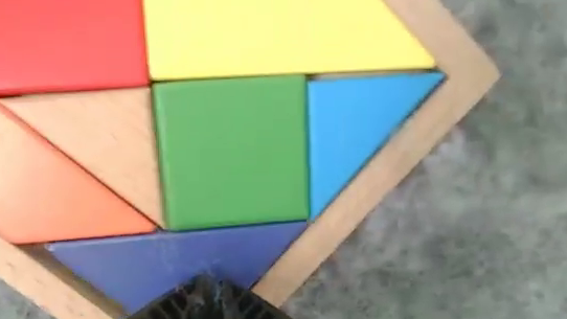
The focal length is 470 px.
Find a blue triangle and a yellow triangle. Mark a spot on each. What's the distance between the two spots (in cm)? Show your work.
Blue triangle: pixel (357, 113), depth ≈ 11.6 cm
Yellow triangle: pixel (220, 19), depth ≈ 10.6 cm
Offset in the image plane ≈ 3.8 cm
Depth offset = 11.6 - 10.6 = 1.0 cm
Straight-line distance = √(offset in the image plane² + depth offset²) = √(3.8² + 1.0²) = 3.9 cm
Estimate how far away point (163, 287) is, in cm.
12.3
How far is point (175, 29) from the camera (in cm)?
10.6
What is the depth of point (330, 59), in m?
0.110
